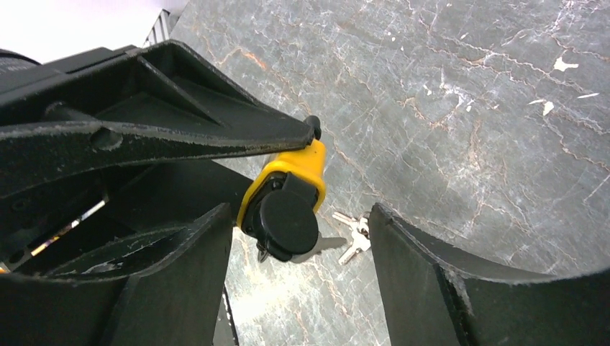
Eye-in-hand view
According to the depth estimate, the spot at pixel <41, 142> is 9.2 centimeters from the camera.
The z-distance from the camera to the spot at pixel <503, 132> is 19.1 centimeters.
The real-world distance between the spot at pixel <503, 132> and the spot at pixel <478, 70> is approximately 4.7 centimeters.
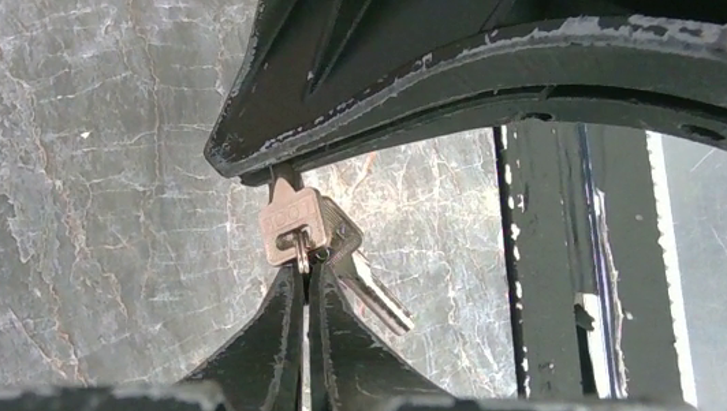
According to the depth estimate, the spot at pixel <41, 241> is 24.2 centimeters from the camera.
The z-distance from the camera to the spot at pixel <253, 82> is 14.8 centimeters.
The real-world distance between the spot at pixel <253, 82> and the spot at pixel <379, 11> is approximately 3.8 centimeters.
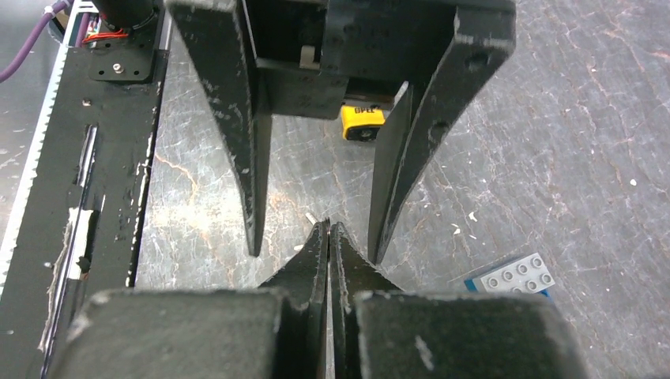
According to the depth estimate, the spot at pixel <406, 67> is 13.7 centimeters from the camera.
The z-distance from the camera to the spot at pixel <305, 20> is 13.8 centimeters.
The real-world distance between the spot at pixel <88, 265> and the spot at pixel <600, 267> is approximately 52.9 centimeters.
